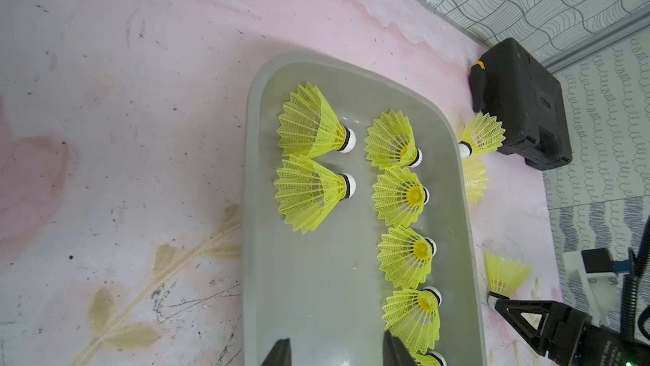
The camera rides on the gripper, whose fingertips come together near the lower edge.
[request] Is the gripper currently to the right of the shuttlecock located at 311,132, so that it must move left? Return JSON.
[reply] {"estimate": true}
[request] In gripper-forward terms, how far away is the shuttlecock located at 311,132 from the tips (centimeters)? Return JSON.
[reply] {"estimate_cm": 16.3}
